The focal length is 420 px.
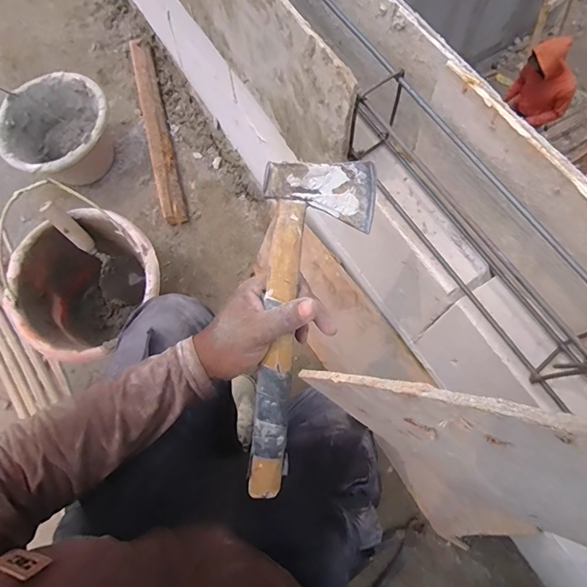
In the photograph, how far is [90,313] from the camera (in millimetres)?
924

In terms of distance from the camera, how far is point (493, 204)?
458 millimetres

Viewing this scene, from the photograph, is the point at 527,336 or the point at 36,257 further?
the point at 36,257

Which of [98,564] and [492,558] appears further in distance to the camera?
[492,558]

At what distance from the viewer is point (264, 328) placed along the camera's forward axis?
0.359 meters

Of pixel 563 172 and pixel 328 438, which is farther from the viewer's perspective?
pixel 328 438

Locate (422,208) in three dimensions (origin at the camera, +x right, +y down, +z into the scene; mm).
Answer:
(165, -109, 533)

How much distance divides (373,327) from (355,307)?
50 millimetres

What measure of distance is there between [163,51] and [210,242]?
0.614 m

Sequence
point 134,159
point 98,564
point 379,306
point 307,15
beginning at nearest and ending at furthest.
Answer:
1. point 98,564
2. point 307,15
3. point 379,306
4. point 134,159

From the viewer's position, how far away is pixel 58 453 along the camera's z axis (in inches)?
14.41

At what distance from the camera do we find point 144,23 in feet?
3.972

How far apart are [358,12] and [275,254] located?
34.6 centimetres

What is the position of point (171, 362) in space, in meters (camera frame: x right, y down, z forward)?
(-0.113, 0.064, 0.384)

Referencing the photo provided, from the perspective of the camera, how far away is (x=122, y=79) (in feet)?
3.867

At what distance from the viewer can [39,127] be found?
1.031 m

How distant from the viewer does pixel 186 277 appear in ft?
3.186

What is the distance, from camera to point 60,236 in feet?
2.751

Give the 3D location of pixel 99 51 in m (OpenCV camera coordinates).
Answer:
(-0.564, -0.704, 1.208)

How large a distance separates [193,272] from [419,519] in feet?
2.290

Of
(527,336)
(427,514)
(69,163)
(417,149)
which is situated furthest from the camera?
(69,163)

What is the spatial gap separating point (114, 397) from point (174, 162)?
816 millimetres

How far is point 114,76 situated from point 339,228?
2.972 ft
